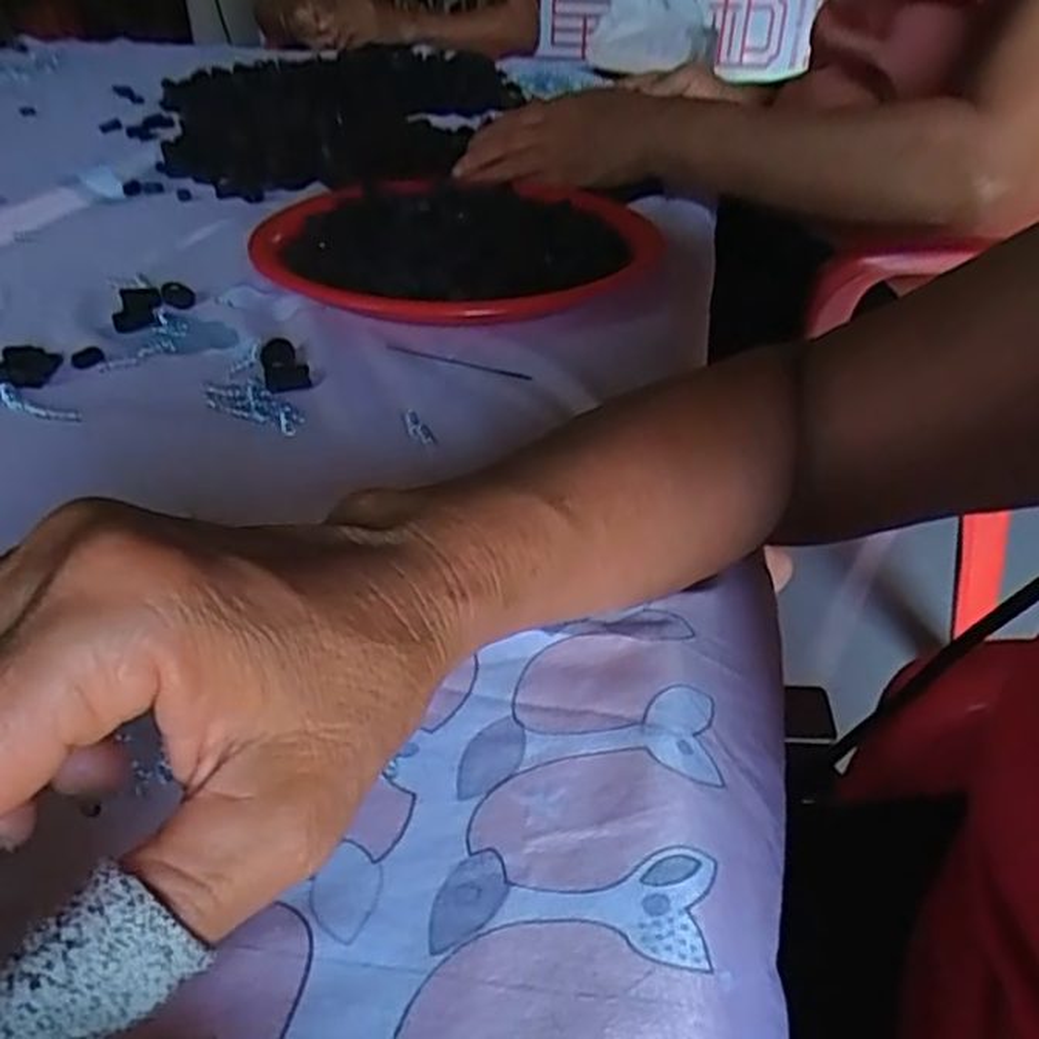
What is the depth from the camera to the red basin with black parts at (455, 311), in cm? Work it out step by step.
Opposite edges: (250, 257), (661, 257)
True size across the view ~ 27.8 cm
Size in the image = 661 - 250 = 411 px
Focal length ~ 870 px
Distance from the camera = focal length * true size / size in the image = 870 * 27.8 / 411 = 58.8 cm
